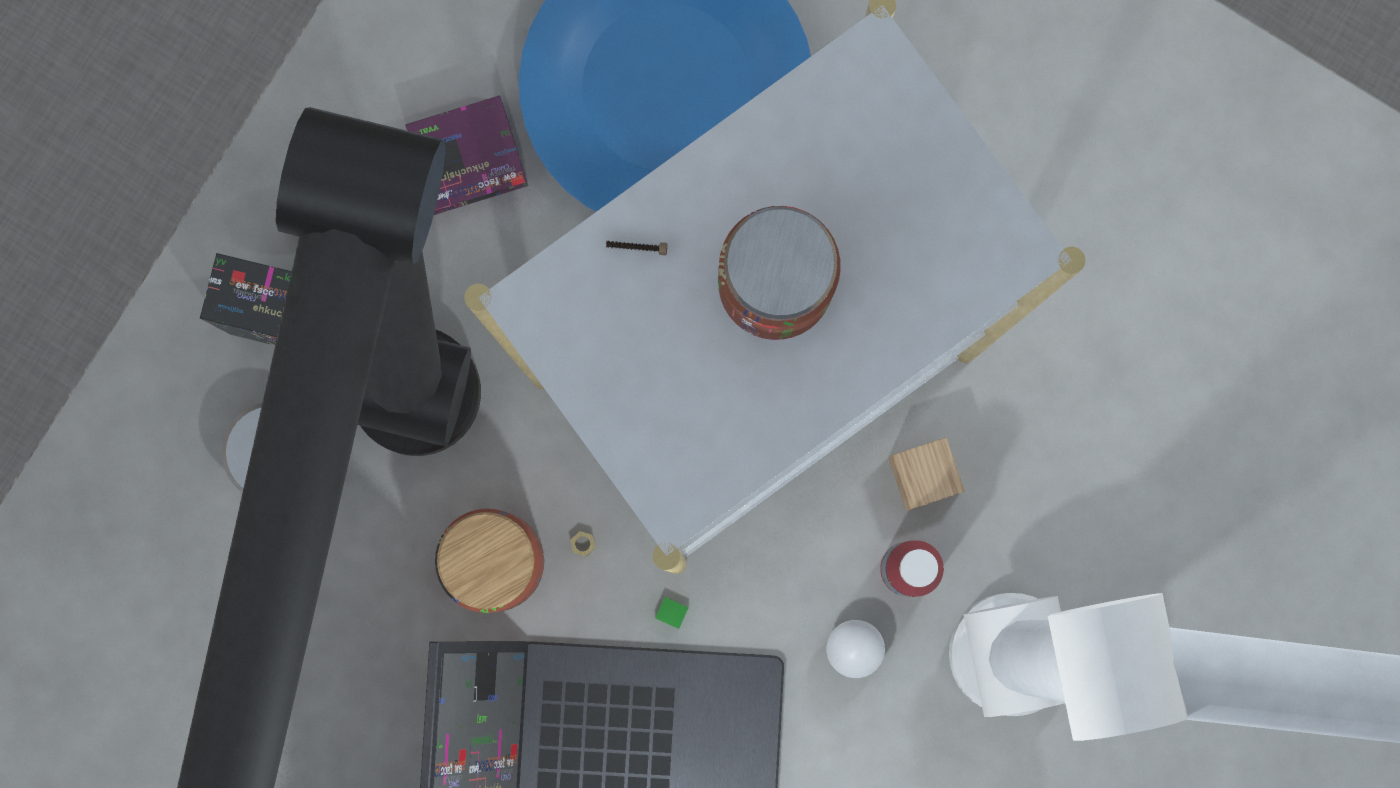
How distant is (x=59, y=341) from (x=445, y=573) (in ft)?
3.582

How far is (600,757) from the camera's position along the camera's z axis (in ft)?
7.970

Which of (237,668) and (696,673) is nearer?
(237,668)

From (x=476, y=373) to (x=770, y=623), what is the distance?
1.073ft

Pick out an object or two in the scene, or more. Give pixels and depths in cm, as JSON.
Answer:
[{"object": "jar", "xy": [489, 560], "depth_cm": 234.7}, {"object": "cube", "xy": [926, 474], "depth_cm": 240.9}]

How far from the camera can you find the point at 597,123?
2473 mm

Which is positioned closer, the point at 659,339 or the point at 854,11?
the point at 659,339

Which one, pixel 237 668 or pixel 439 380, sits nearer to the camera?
pixel 237 668

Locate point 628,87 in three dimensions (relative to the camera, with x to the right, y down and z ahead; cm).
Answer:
(-6.1, -26.3, 247.6)

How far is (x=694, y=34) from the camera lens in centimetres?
247.8

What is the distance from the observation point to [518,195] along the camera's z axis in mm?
2474

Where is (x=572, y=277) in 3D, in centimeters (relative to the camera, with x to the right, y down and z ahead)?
(-7.8, -7.1, 175.5)

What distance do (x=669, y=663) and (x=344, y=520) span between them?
30.2cm

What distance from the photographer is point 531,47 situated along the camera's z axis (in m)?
2.460

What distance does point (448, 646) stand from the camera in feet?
7.434

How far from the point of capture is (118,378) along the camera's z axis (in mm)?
2464

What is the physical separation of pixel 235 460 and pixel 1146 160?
0.816 m

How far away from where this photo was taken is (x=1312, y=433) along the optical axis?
2.459 m
